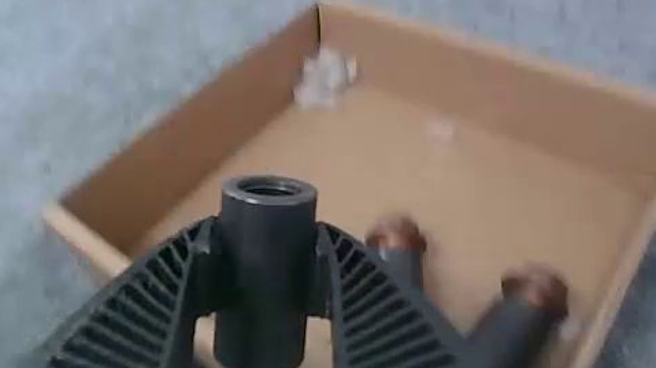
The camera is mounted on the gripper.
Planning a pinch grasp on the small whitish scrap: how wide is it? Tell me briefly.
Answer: It's about 0.9 inches across.
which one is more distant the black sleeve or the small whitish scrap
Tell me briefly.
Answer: The more distant is the small whitish scrap.
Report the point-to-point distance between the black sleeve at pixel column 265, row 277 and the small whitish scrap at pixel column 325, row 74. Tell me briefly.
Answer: Best guess: 7.1 inches.
